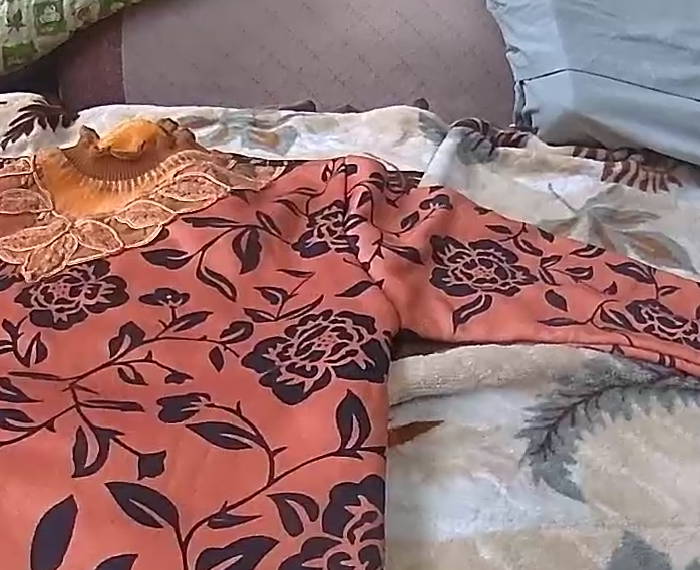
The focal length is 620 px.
Input: Please determine whether point 405,234 is closer to the camera than point 198,500.
1) No
2) Yes
Output: 1) No
Input: Where along the depth axis is point 407,181, counting from the camera?
1) 111.2 cm
2) 53.7 cm
3) 230.3 cm
Output: 2) 53.7 cm
Input: For my depth test, please say which of point 686,121 and point 329,81 is the farther object.
1) point 329,81
2) point 686,121
Output: 1) point 329,81
Input: What is the depth value of point 59,275?
1) 167.7 cm
2) 37.0 cm
3) 78.7 cm
Output: 2) 37.0 cm
Input: For the log: distance between point 379,102 and point 329,81?
1) 6.0 cm
2) 10.3 cm
Output: 1) 6.0 cm
Input: Please determine how far apart point 407,181 and point 405,234 are.
1) 12.1 cm
2) 7.1 cm
Output: 1) 12.1 cm
Input: How far are point 198,500 and point 59,275 from each other?
1) 12.1 cm
2) 21.0 cm
3) 36.6 cm
Output: 2) 21.0 cm
Input: How far is point 379,102 from where the picture was taken?
1) 68.8 cm
2) 112.6 cm
3) 42.0 cm
4) 184.5 cm
Output: 1) 68.8 cm
